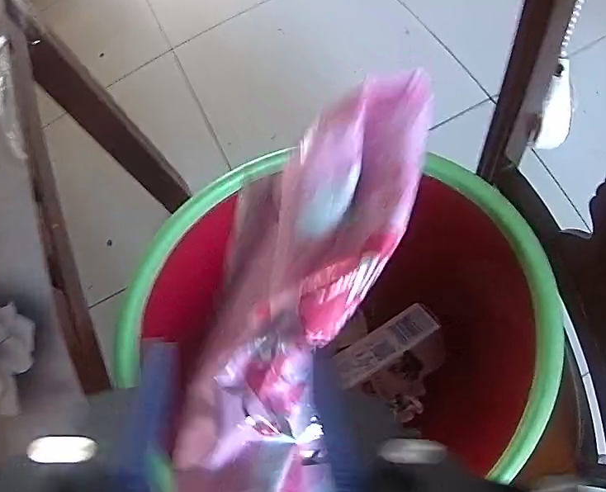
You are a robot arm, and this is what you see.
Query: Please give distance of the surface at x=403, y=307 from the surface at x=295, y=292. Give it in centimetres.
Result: About 31.7 centimetres, straight-line.
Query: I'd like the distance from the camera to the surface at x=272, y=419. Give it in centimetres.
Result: Depth: 13.7 centimetres.
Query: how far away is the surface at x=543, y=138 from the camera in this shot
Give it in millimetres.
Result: About 432 millimetres from the camera.
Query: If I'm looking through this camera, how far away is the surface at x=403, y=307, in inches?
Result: It's about 17.1 inches away.
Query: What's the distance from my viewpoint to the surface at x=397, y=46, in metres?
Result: The depth is 1.155 metres.
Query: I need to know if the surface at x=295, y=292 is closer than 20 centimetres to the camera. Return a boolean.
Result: True
